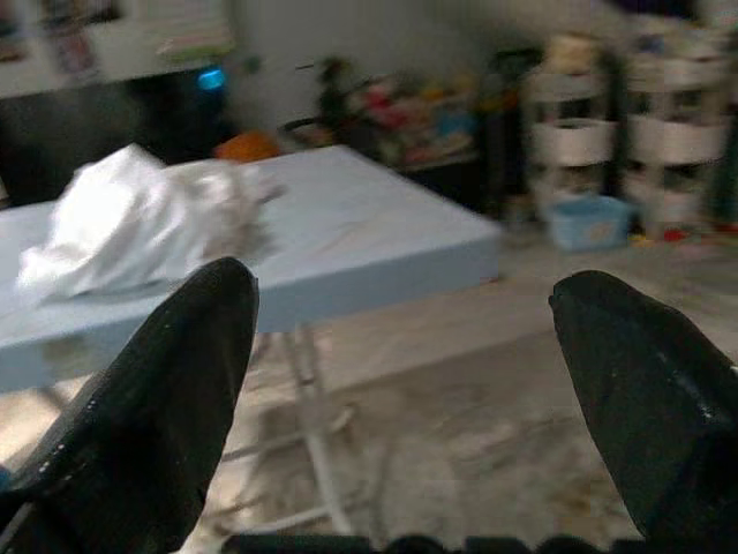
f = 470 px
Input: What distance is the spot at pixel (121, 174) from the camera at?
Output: 49.1 cm
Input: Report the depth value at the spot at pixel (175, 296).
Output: 7.6 cm
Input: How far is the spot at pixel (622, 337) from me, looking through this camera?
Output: 7.5 cm
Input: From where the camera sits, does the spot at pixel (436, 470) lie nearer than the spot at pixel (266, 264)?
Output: no
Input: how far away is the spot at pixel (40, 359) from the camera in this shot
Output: 38.1 cm
